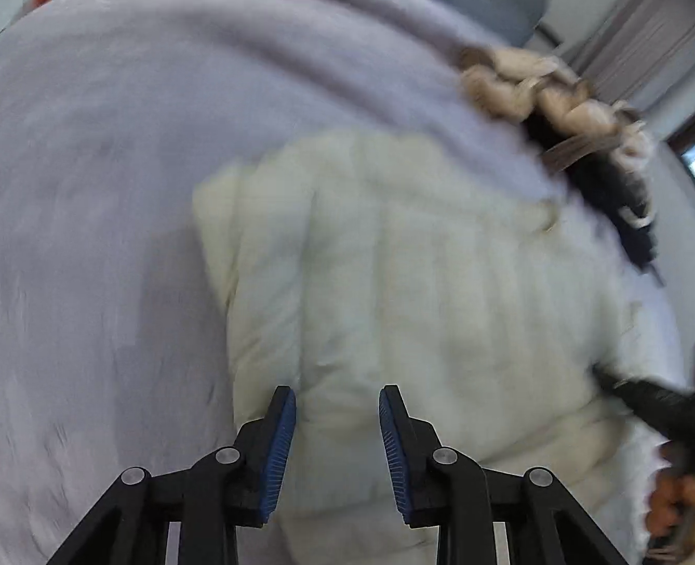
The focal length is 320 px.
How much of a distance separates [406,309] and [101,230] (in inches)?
6.99

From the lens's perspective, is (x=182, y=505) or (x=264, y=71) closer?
(x=182, y=505)

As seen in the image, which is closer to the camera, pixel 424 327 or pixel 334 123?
pixel 424 327

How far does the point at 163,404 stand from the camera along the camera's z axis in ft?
0.402

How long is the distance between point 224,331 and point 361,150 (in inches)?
5.89

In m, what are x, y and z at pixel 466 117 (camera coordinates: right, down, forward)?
(0.181, -0.255, 0.421)

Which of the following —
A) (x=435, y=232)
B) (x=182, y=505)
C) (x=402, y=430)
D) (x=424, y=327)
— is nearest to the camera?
(x=182, y=505)

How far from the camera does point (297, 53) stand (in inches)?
11.73

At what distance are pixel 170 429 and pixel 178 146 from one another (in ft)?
0.594

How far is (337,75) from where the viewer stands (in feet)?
0.998

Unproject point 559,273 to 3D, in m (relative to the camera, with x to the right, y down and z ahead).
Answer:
(0.192, -0.013, 0.245)

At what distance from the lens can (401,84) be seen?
1.151 feet

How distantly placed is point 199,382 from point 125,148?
170mm

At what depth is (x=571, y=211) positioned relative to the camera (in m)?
0.418

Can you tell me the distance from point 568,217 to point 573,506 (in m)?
0.369

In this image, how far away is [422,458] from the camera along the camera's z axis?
77mm

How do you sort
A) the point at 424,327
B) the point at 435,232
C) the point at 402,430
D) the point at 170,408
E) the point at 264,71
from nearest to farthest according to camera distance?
the point at 402,430, the point at 170,408, the point at 424,327, the point at 435,232, the point at 264,71

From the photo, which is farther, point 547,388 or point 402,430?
point 547,388

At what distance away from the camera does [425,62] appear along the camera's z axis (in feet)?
1.629

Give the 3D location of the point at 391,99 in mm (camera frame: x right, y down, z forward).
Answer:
(51, -209, 320)

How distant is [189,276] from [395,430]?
0.416 ft

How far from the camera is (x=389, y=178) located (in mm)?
211

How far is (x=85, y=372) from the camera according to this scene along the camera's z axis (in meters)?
0.111
